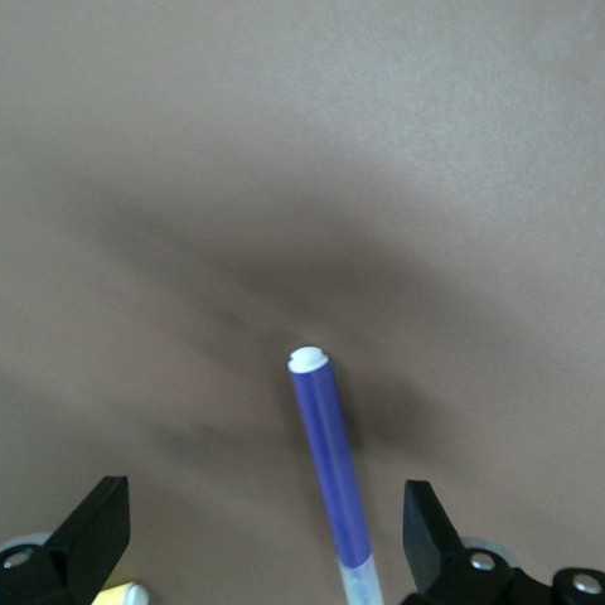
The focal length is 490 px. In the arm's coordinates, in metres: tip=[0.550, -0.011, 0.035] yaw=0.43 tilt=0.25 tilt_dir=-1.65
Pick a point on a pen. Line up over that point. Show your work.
Pen: pixel (329, 468)
Spot straight below the gripper: (285, 425)
Gap right in the picture ≈ 0.019 m
Gap up in the picture ≈ -0.014 m
Picture right, in the arm's axes = (cos(yaw), sin(yaw)) = (cos(0.43), sin(0.43)) = (0.909, 0.417)
Picture up, in the arm's axes = (-sin(yaw), cos(yaw)) = (-0.417, 0.909)
Move = gap right × picture right + gap up × picture up = 0.019 × (0.909, 0.417) + (-0.014) × (-0.417, 0.909) = (0.023, -0.005) m
New position = tip + move = (0.550, -0.011) + (0.023, -0.005) = (0.573, -0.016) m
Length of the move = √(0.023² + (-0.005)²) = 0.024 m
Lined up to begin with (within 0.02 m)? 0.024 ≥ 0.02, so no
